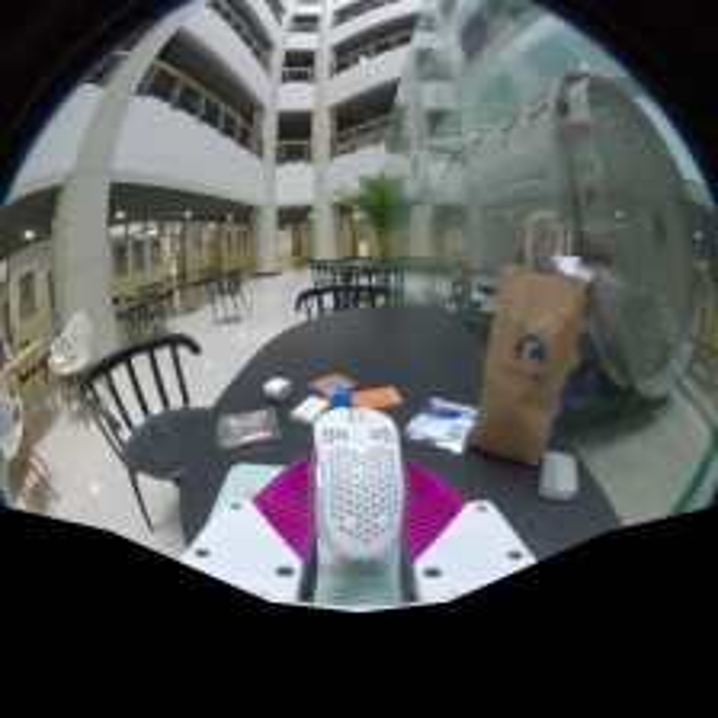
Next: the brown paper bag or pixel (443,363), which is closer to the camera? Use a full sentence.
=> In this photo, of the brown paper bag and pixel (443,363), the one closer to the camera is the brown paper bag.
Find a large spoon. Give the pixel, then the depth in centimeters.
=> I don't see any large spoon in this image.
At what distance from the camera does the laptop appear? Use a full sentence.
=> The camera can't see the laptop from here.
